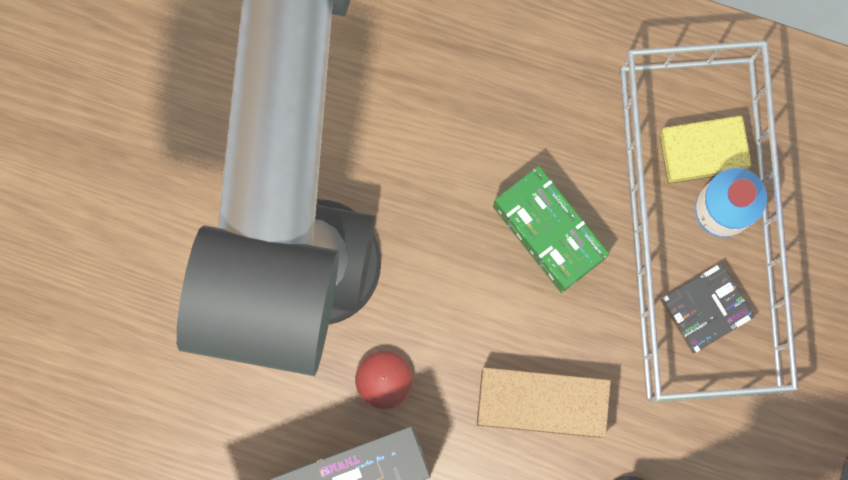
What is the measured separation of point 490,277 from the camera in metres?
2.289

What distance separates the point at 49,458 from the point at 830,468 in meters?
0.894

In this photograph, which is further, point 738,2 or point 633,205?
point 738,2

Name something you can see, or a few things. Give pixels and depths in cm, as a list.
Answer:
- bottle [730, 202]: 216.4 cm

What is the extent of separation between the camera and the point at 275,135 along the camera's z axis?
5.652 feet

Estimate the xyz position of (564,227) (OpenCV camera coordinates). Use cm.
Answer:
(15.8, -1.4, 222.4)

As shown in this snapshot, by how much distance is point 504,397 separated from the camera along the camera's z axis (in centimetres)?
218.9

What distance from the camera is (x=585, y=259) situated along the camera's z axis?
222.0 cm

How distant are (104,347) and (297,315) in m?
0.701

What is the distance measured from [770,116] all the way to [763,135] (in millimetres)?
50

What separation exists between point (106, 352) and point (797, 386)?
0.784 meters

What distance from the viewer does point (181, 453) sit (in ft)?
7.446

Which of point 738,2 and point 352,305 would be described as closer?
point 352,305

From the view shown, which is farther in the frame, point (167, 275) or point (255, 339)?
point (167, 275)

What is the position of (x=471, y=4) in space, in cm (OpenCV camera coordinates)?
(5.6, -27.6, 232.4)

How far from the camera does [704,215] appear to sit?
2238 mm

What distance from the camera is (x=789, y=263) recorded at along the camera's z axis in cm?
228.9

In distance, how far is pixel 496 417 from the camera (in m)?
2.186
